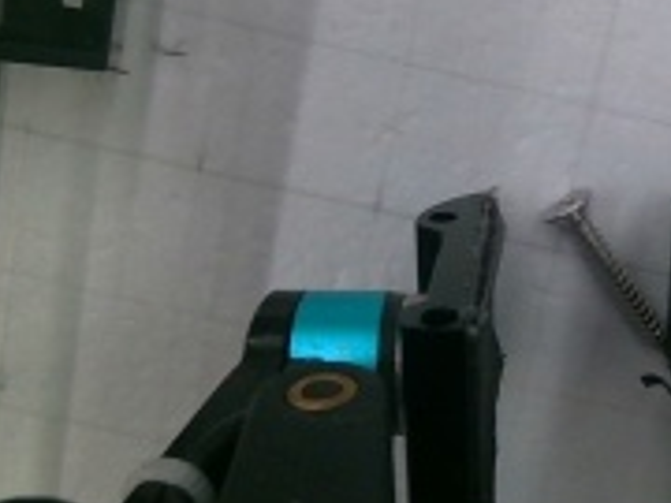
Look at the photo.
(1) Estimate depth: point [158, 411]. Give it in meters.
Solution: 0.121 meters
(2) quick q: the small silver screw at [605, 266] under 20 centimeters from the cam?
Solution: yes
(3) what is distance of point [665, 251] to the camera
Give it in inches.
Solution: 4.0 inches
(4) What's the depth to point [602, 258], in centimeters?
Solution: 10.2 centimeters
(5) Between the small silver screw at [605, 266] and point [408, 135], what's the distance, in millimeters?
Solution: 31 millimeters
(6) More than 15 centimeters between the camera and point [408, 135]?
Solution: no
